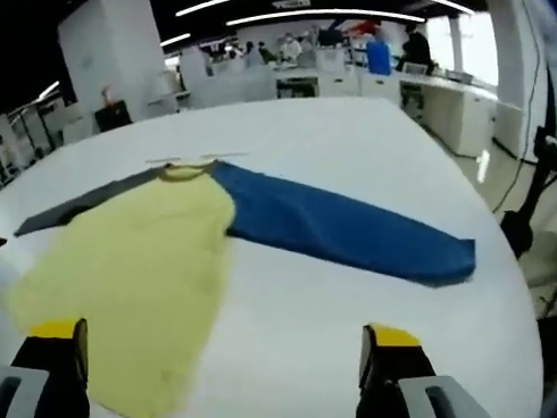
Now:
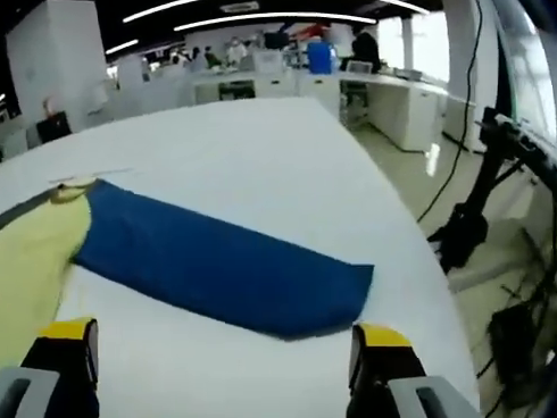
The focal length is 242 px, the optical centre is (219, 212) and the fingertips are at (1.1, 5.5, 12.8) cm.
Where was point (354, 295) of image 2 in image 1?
[465, 261]
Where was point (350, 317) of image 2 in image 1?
[465, 275]
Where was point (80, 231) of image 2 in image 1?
[222, 206]
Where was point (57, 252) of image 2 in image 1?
[199, 225]
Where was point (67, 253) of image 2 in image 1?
[217, 226]
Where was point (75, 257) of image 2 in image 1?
[231, 229]
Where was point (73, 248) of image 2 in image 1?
[224, 221]
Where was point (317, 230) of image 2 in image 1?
[421, 210]
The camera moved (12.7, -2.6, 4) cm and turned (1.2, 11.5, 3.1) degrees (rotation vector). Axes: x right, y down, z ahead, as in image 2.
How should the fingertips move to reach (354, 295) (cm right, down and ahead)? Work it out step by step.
In image 1: (465, 261)
Lens distortion: large, but it has little effect on this depth
Corrected for the turn = (465, 261) rotated by (-1.2, -11.5, -3.1) degrees = (385, 248)
Parallax in y = 248 − 295 = -47 px
Pixels from centre = 248 − 212 = 36 px
Depth = (focal length × move down − pixels from centre × move ahead) ÷ parallax = (242 × (-2.6) − 36 × 4) ÷ (-47) = (-629.2 − 144) ÷ (-47) = -773.2 ÷ (-47) = 16.5 cm
Right of the camera ≈ 10.9 cm
Down from the camera ≈ 6.6 cm
From the fingertips = (right, down, depth) − fingertips = (10.9, 6.6, 16.5) − (1.1, 5.5, 12.8) = (9.8, 1.1, 3.7) cm
If I closed now, would that point be between the fingertips? no
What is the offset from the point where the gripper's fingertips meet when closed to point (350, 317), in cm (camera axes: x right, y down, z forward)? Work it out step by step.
In image 1: (465, 275)
Lens distortion: too large to triangulate
Estimated depth ≈ 15.2 cm
Right of the camera ≈ 10.0 cm
Down from the camera ≈ 8.0 cm
From the fingertips = (right, down, depth) − fingertips = (10.0, 8.0, 15.2) − (1.1, 5.5, 12.8) = (8.9, 2.5, 2.4) cm
If I closed now, would that point be between the fingertips? no
